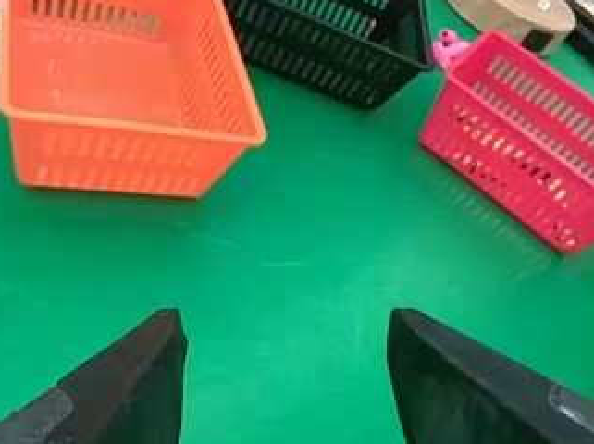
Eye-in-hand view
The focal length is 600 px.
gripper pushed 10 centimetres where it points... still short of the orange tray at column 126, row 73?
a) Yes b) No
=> a
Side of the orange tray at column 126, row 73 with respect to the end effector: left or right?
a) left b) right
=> a
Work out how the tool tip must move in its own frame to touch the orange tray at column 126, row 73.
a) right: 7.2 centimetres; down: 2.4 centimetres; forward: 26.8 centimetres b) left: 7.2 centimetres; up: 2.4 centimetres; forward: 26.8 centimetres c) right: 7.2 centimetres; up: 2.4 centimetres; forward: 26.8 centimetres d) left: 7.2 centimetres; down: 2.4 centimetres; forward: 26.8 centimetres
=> b
